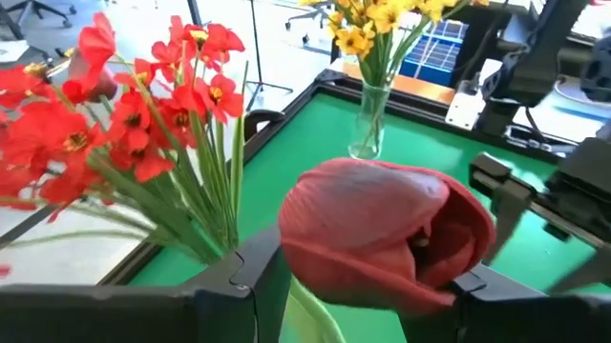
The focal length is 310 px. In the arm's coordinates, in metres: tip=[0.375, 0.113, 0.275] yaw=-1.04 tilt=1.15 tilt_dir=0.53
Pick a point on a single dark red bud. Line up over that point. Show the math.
Single dark red bud: at (383, 233)
Going straight down, the gripper lands: below the image
Gap right in the image ~ 0.005 m
Gap up in the image ~ -0.029 m (as if seen from straight overhead; perspective puts the point's pixel above the landing spot)
Image right, in the arm's axes = (cos(yaw), sin(yaw)) = (cos(-1.04), sin(-1.04)) = (0.506, -0.862)
Image up, in the arm's axes = (-sin(yaw), cos(yaw)) = (0.862, 0.506)
Move = gap right * image right + gap up * image up = 0.005 * (0.506, -0.862) + (-0.029) * (0.862, 0.506) = (-0.022, -0.019) m
Target = tip + move = (0.375, 0.113) + (-0.022, -0.019) = (0.353, 0.094) m
Length of the move = sqrt((-0.022)**2 + (-0.019)**2) = 0.029 m
Already lined up (within 0.02 m)? 0.029 >= 0.02, so no
